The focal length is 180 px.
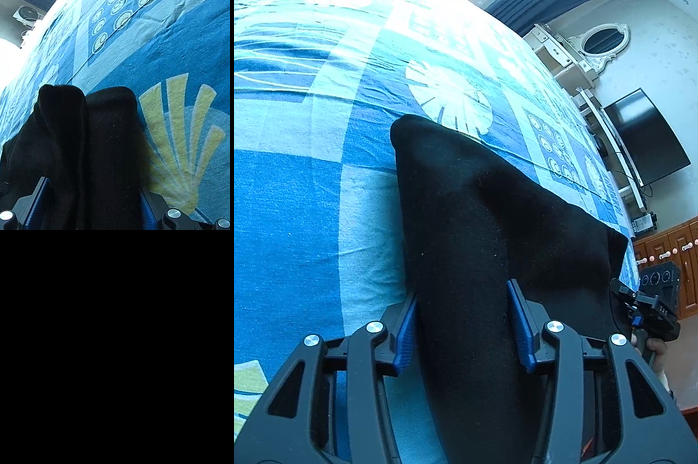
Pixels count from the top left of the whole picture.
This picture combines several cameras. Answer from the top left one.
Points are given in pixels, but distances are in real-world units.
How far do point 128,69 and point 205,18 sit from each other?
0.281ft

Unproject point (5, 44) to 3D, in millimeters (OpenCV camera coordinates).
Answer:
(-1213, -864, 1646)

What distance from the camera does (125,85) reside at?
0.158 metres

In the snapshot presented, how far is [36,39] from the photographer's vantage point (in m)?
0.953

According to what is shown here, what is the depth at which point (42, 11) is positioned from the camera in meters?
2.449

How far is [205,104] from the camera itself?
3.77 inches

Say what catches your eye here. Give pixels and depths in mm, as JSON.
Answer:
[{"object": "sheet", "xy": [219, 63], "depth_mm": 95}, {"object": "pants", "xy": [88, 162], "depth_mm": 113}]

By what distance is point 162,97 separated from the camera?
122 mm

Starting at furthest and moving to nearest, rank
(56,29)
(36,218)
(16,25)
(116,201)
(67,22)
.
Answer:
(16,25)
(56,29)
(67,22)
(116,201)
(36,218)

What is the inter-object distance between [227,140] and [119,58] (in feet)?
0.440

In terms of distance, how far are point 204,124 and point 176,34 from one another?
0.079 m

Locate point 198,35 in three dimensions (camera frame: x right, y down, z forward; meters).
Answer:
(0.063, -0.060, 0.113)

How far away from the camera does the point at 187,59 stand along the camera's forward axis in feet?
0.378

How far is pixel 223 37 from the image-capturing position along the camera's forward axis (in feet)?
0.315

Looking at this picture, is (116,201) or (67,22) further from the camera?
(67,22)

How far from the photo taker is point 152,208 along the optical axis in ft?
0.259

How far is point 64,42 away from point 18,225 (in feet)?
1.352

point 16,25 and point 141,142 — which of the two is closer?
point 141,142
